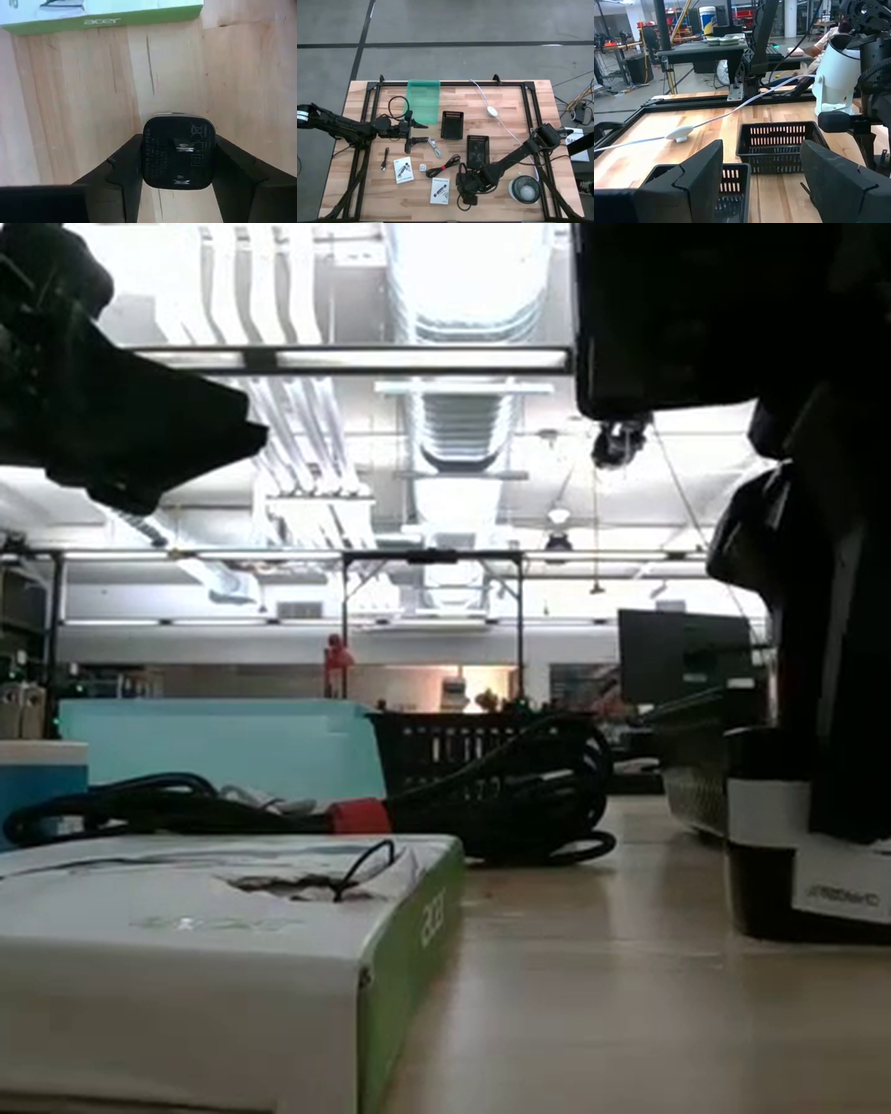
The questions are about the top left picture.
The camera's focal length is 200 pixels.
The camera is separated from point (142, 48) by 127 mm.
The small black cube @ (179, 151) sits 86 mm from the camera.
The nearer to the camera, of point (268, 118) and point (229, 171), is point (229, 171).
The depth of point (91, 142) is 132 mm.
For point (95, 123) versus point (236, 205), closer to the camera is point (236, 205).
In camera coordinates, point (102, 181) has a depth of 63 mm.
